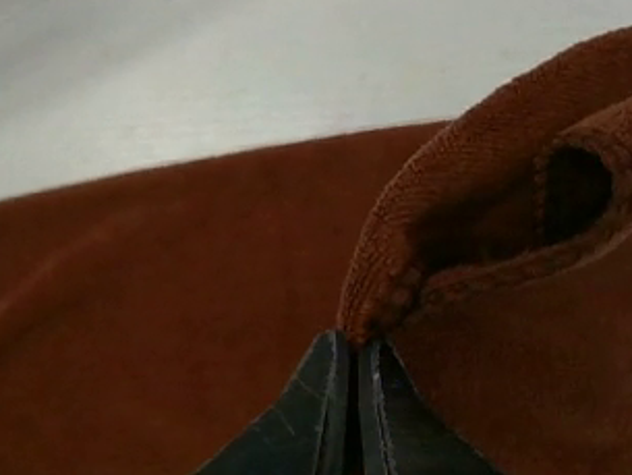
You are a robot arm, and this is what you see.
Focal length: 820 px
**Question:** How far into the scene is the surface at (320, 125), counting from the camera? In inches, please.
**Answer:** 13.5 in

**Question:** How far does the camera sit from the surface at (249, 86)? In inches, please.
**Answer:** 13.9 in

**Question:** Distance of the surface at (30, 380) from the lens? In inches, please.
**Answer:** 15.6 in

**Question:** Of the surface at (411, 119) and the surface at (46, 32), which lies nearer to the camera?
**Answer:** the surface at (411, 119)

